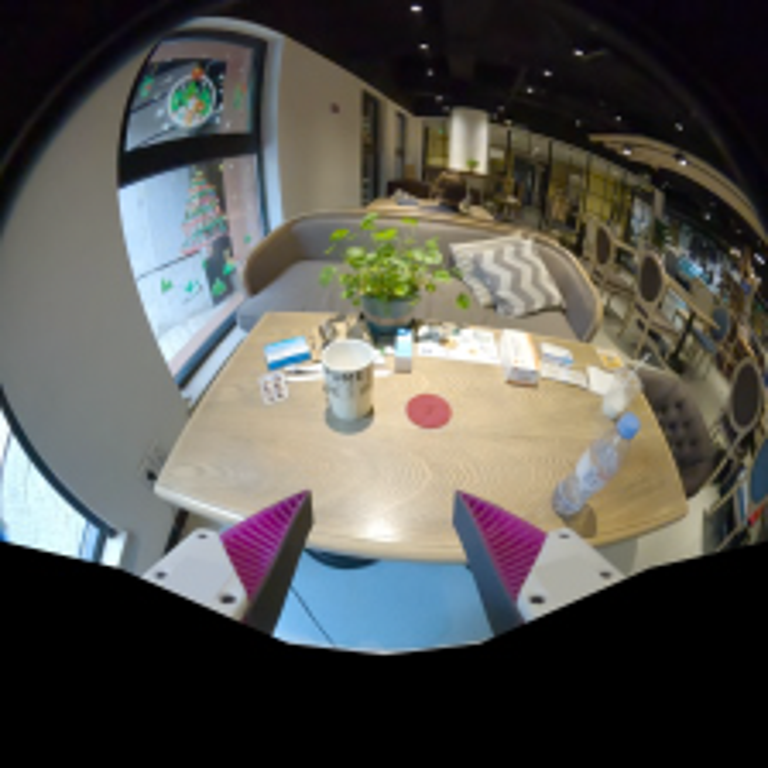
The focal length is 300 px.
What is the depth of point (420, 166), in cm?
484.1
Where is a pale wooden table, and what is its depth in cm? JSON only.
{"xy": [344, 474], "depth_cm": 47.4}
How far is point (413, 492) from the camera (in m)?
0.45
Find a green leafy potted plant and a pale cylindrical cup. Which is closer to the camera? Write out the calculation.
Green leafy potted plant: pixel (392, 276), depth ≈ 63.7 cm
Pale cylindrical cup: pixel (348, 382), depth ≈ 48.5 cm
Depths: 48.5 < 63.7
Closer to the camera: pale cylindrical cup
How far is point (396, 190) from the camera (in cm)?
352.6
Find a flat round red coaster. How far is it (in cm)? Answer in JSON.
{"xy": [430, 409], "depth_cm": 58.7}
